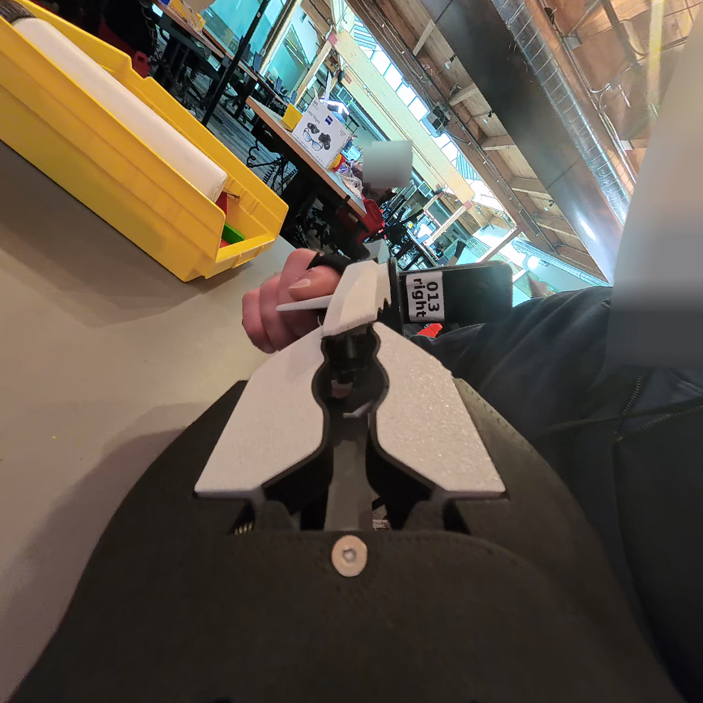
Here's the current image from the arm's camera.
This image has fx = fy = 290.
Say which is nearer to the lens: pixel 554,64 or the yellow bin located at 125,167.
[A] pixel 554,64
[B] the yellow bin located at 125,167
[B] the yellow bin located at 125,167

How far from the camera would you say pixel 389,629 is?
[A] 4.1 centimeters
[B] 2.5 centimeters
[A] 4.1 centimeters

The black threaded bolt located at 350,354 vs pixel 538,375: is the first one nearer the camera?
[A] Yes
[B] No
[A] Yes

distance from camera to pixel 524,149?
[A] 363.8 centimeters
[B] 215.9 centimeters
[A] 363.8 centimeters

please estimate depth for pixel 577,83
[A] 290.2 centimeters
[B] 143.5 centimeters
[A] 290.2 centimeters

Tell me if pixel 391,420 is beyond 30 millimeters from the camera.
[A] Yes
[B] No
[A] Yes

